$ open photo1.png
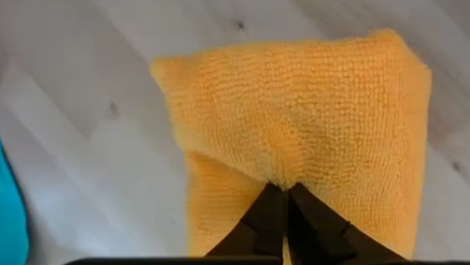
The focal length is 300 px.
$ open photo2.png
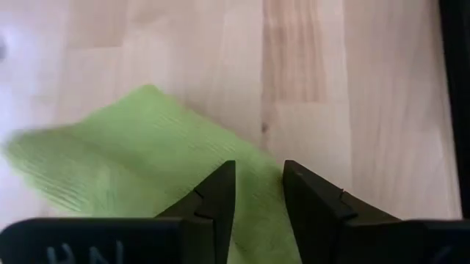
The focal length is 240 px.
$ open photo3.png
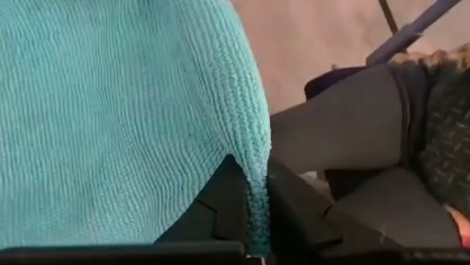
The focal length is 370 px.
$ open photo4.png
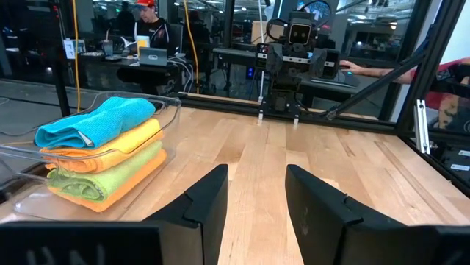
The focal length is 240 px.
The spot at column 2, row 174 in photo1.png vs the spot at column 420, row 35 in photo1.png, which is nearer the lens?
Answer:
spot at column 420, row 35 in photo1.png
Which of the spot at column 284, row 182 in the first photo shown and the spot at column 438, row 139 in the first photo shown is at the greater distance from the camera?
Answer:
spot at column 438, row 139 in the first photo shown
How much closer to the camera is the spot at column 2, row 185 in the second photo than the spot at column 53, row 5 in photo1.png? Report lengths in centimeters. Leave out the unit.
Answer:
8.4
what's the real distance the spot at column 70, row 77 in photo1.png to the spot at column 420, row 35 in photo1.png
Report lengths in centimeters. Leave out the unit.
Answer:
24.5
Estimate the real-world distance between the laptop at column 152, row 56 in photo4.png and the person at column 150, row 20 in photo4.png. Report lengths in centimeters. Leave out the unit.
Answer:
64.8
